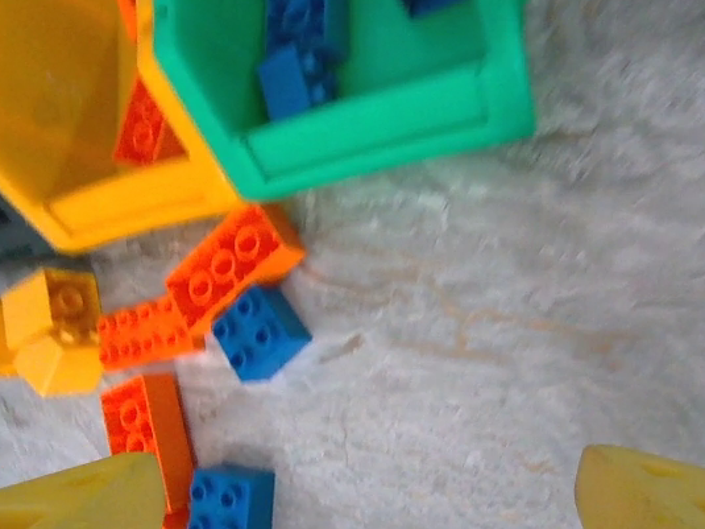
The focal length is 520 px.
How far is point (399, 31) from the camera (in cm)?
22.8
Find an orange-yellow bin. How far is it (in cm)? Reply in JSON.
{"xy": [48, 53], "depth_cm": 26.8}
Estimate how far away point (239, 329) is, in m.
0.227
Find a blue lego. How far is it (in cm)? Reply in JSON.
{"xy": [232, 496], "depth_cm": 21.5}
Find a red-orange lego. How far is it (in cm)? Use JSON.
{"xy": [254, 248], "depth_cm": 22.4}
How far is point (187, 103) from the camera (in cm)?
19.0
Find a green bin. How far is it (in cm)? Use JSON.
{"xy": [434, 86], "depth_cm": 17.2}
